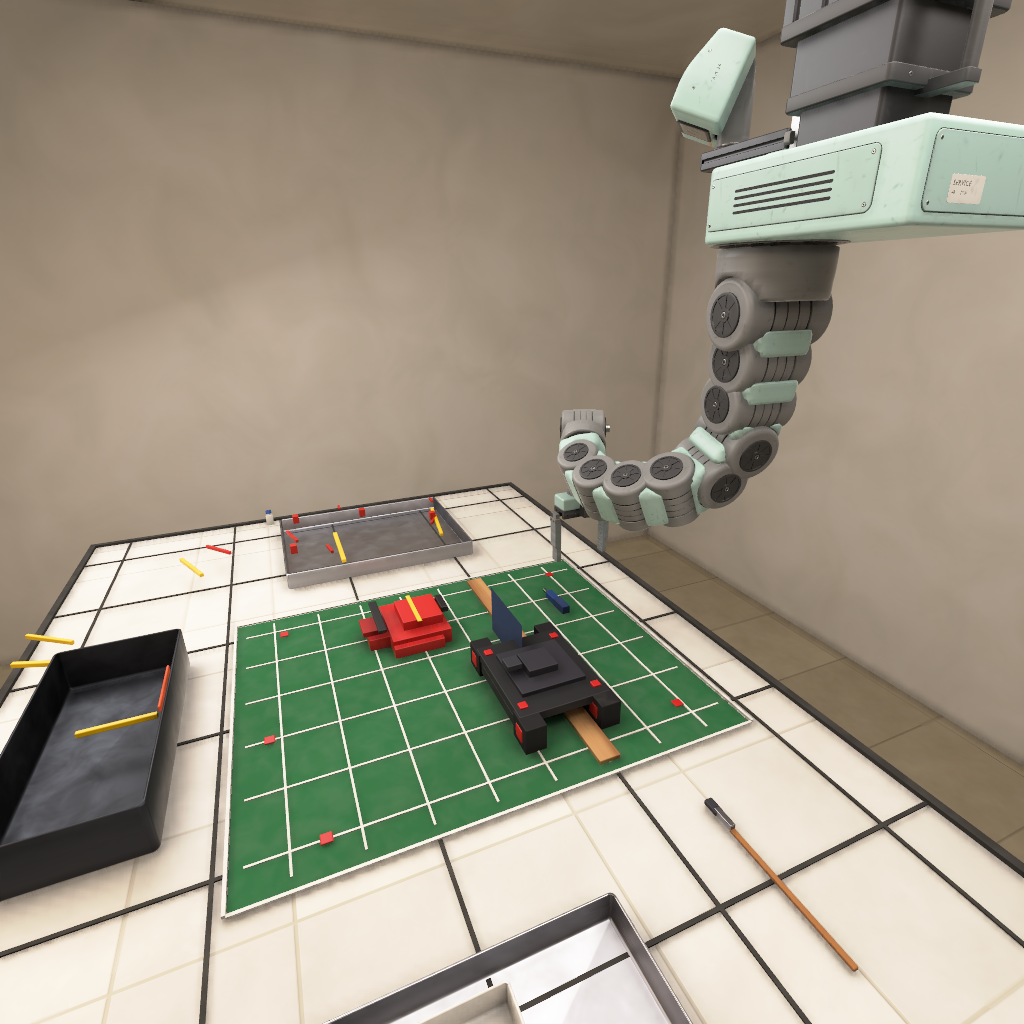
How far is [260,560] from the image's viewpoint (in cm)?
168.7

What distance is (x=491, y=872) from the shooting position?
0.781 meters

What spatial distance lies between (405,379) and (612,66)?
5.670 feet

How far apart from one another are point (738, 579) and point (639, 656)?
2.028 meters

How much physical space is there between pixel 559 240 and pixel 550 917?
283.3 cm

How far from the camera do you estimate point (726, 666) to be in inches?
46.90

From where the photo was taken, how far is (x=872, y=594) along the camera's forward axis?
2.326 m

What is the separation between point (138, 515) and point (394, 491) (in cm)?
113.1

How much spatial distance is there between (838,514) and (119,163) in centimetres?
311.6

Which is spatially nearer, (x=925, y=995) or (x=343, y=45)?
(x=925, y=995)

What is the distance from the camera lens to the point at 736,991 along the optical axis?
0.646m

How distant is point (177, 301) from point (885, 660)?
10.535ft

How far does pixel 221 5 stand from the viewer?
2.025m

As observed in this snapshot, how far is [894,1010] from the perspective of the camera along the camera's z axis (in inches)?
24.68

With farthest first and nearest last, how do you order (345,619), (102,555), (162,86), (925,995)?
1. (162,86)
2. (102,555)
3. (345,619)
4. (925,995)

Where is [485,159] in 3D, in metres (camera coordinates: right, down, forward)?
(-0.120, -1.594, 2.594)

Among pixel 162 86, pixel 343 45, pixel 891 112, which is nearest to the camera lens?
pixel 891 112

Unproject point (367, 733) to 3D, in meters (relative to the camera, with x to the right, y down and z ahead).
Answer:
(-0.257, 0.394, 1.020)

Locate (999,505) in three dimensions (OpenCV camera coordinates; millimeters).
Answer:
(1582, -21, 1862)

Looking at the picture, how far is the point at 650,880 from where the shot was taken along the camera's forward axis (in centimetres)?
76.7

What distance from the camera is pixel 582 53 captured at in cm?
249.6

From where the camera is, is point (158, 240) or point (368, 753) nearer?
point (368, 753)

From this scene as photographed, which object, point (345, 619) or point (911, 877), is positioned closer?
point (911, 877)
